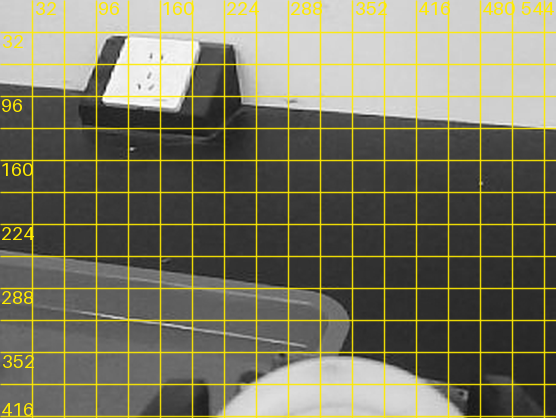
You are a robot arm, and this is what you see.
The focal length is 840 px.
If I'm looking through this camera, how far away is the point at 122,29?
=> The estimated depth of the point at 122,29 from the camera is 0.953 meters.
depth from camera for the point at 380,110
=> The point at 380,110 lies at roughly 0.891 meters from the camera.
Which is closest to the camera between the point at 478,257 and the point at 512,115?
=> Of the point at 478,257 and the point at 512,115, nearest the camera position is the point at 478,257.
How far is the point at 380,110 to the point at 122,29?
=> In the real scene, the point at 380,110 and the point at 122,29 are separated by 0.300 meters, point to point.
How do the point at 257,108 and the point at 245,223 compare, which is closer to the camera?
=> When the point at 257,108 and the point at 245,223 are compared by distance to the camera, the closer is the point at 245,223.
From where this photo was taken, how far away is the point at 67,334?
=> The estimated depth of the point at 67,334 from the camera is 0.595 meters.
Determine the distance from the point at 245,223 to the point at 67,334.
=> Taking depth into account, the point at 245,223 and the point at 67,334 are 0.184 meters apart.
